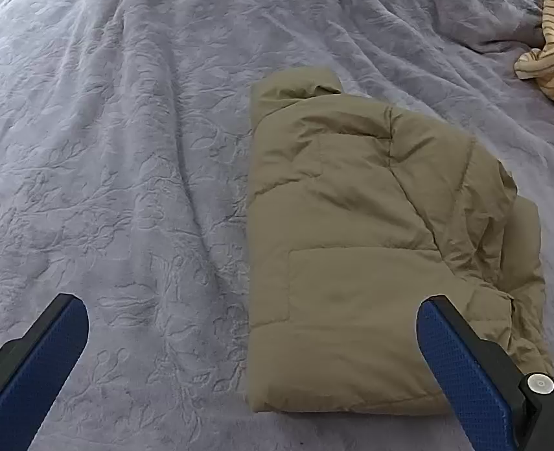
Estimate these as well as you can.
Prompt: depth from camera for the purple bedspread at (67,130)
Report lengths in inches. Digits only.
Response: 19.1

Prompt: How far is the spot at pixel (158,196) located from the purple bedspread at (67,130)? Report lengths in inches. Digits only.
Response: 7.4

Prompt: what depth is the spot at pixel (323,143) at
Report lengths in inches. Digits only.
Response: 14.9

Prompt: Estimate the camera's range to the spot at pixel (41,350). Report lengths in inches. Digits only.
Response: 3.3

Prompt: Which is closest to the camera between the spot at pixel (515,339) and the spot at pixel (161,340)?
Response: spot at pixel (515,339)

